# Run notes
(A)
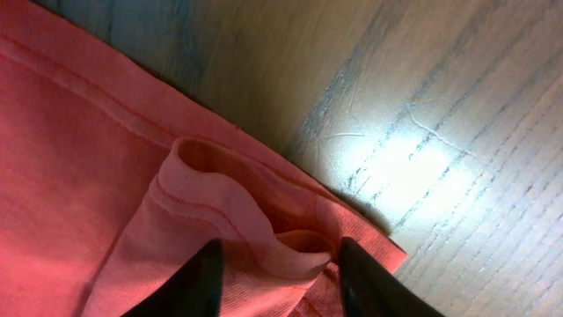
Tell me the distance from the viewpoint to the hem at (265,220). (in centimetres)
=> 8.6
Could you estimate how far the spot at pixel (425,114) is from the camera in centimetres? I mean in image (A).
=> 9.1
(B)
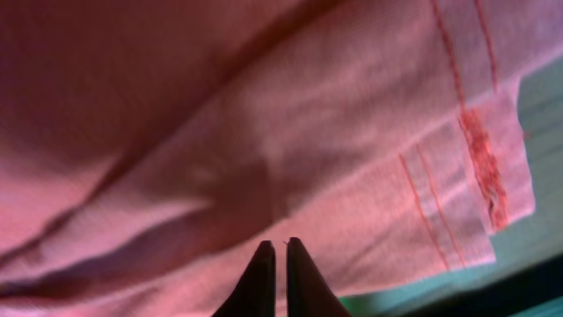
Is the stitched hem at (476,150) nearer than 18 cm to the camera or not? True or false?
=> true
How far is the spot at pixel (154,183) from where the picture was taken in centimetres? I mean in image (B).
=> 9.3
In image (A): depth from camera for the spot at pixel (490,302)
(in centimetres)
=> 12.5
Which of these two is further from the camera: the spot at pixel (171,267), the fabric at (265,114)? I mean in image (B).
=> spot at pixel (171,267)
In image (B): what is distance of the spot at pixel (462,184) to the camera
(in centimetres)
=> 12.0
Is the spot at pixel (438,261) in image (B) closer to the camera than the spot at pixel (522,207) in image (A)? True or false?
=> false
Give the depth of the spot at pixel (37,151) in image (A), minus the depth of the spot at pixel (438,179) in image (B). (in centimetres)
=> -2.7
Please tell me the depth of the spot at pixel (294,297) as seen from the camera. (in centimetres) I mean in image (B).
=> 6.3
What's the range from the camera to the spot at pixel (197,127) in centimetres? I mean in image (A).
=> 8.8
